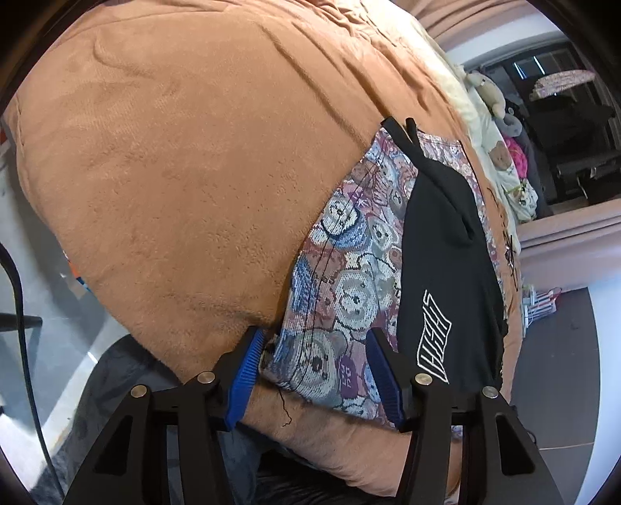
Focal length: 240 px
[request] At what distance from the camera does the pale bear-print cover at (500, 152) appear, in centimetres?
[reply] I'd estimate 107.8 centimetres.
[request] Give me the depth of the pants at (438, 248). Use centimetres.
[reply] I'd estimate 24.4 centimetres.
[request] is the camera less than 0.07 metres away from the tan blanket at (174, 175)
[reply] no
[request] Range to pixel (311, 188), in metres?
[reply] Its depth is about 0.159 metres.
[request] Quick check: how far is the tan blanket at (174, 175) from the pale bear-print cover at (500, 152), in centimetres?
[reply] Straight line: 179.7 centimetres.
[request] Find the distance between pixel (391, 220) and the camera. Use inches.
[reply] I'd estimate 7.8 inches.
